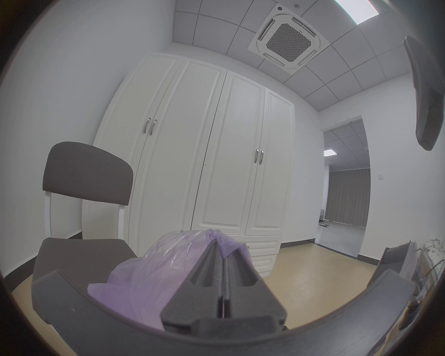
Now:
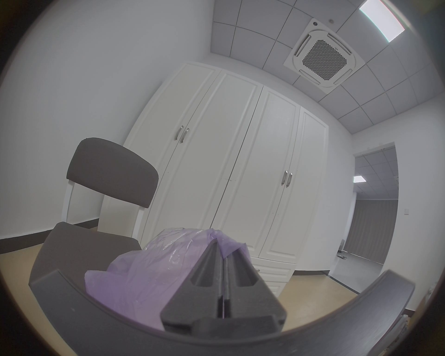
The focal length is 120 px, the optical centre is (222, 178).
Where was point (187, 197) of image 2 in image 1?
[165, 188]
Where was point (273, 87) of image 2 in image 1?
[238, 72]
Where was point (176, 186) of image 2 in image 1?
[152, 179]
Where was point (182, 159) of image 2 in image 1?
[154, 151]
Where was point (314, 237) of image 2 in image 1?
[294, 210]
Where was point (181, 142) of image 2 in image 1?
[150, 134]
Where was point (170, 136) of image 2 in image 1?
[138, 130]
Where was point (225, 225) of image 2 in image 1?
[207, 209]
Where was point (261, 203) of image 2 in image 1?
[238, 182]
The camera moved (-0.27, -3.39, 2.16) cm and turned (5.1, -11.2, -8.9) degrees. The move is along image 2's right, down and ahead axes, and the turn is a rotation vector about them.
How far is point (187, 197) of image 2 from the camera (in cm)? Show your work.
In image 1: (165, 188)
Lens distortion: small
Without the rotation = (165, 188) rotated by (-5.1, 11.2, 8.9) degrees = (190, 191)
Shift in y = 191 - 197 = -6 px, too small to triangulate
Depth by eye ≈ 72.0 cm
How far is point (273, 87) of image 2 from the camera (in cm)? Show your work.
In image 1: (238, 72)
Lens distortion: too large to triangulate
Depth by eye ≈ 149.3 cm
